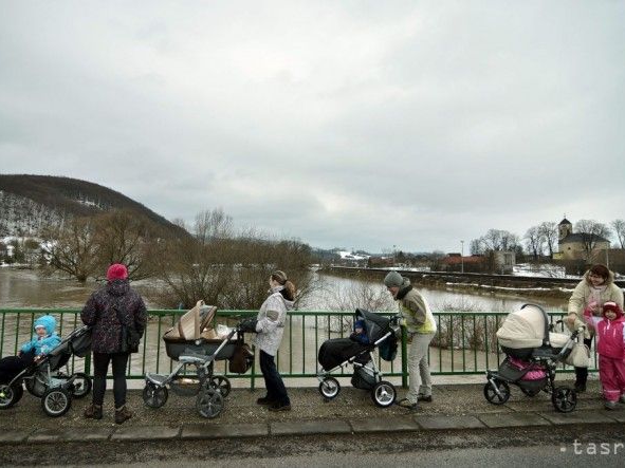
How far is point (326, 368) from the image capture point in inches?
205

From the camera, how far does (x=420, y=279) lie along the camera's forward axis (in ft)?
207

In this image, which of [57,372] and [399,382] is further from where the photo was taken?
[399,382]

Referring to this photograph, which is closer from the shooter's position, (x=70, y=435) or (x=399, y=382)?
(x=70, y=435)

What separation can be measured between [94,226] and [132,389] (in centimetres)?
5005

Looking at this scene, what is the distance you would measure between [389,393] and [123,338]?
3.12 meters

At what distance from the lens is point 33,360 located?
15.3 ft

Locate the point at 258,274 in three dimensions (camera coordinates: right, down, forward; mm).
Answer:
(-2931, 2195, 22646)

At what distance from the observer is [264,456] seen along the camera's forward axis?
12.6ft

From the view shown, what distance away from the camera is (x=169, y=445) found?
403 centimetres

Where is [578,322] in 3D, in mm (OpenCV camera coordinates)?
(3309, 1108, 5250)

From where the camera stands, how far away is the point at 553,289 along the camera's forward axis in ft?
140

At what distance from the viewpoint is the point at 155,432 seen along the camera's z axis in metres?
4.21

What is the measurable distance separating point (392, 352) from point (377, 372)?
317 millimetres

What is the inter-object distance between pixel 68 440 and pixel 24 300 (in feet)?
101

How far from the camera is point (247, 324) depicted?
15.5 feet

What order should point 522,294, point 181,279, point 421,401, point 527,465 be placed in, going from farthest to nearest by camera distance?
point 522,294 → point 181,279 → point 421,401 → point 527,465

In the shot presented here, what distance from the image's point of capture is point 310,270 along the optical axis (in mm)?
26014

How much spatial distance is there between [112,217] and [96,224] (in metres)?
2.14

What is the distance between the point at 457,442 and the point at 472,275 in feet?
197

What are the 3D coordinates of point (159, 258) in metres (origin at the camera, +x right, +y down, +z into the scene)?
(-9.19, 1.48, 24.95)

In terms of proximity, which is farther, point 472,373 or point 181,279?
point 181,279

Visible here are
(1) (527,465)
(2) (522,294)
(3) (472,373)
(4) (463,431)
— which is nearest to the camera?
(1) (527,465)
